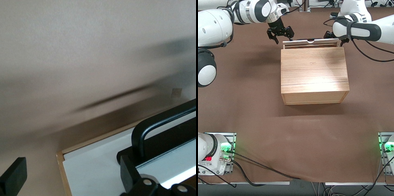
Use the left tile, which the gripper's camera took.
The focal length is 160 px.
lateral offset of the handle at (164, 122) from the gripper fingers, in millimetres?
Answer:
My estimate is 107 millimetres right.
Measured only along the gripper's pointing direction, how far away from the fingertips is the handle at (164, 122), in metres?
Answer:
The handle at (164, 122) is 0.028 metres ahead.
